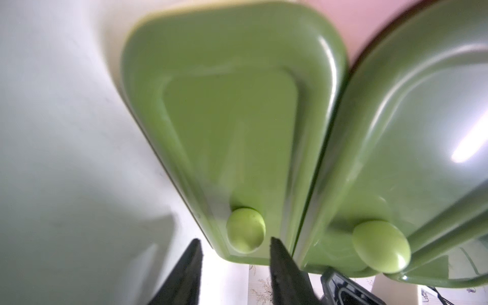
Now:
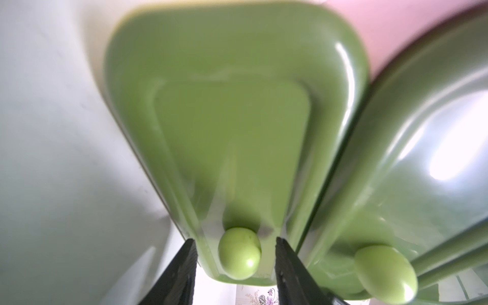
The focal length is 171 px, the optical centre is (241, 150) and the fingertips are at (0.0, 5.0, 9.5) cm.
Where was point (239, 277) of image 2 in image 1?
[247, 251]
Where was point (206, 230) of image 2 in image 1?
[215, 212]
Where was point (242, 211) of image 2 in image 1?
[243, 193]
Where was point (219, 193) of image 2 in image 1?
[225, 176]
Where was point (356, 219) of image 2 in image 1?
[350, 194]
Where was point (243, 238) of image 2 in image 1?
[248, 217]
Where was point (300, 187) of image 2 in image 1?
[296, 167]
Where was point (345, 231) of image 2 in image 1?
[341, 206]
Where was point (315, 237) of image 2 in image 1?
[314, 216]
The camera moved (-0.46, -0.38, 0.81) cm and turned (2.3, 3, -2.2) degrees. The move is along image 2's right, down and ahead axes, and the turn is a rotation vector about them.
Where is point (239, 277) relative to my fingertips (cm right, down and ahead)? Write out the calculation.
Same point in image 1: (247, 251)
Lens distortion: small
Without the rotation = (247, 251) rotated by (-2.3, -3, 2.2) degrees = (234, 260)
Shift in y = 260 − 277 = -17 px
Pixels from centre = 260 − 150 = 110 px
Depth = (focal length × move down − pixels from centre × move ahead) ÷ shift = (171 × (-0.38) − 110 × 0.81) ÷ (-17) = (-64.98 − 89.1) ÷ (-17) = -154.08 ÷ (-17) = 9.1 cm
Right of the camera ≈ -0.1 cm
Down from the camera ≈ 6.3 cm
Offset = (right, down, depth) − fingertips = (-0.1, 6.3, 9.1) − (0.0, 5.0, 9.5) = (-0.1, 1.3, -0.4) cm
Would the fingertips close on that exact spot? yes
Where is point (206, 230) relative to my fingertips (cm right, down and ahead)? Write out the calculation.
Same point in image 1: (215, 212)
Lens distortion: small, but non-square pixels can throw off triangulation
Depth by eye ≈ 10.3 cm
Right of the camera ≈ -2.1 cm
Down from the camera ≈ 4.5 cm
Offset = (right, down, depth) − fingertips = (-2.1, 4.5, 10.3) − (0.0, 5.0, 9.5) = (-2.1, -0.5, 0.8) cm
Would the fingertips close on that exact spot? maybe
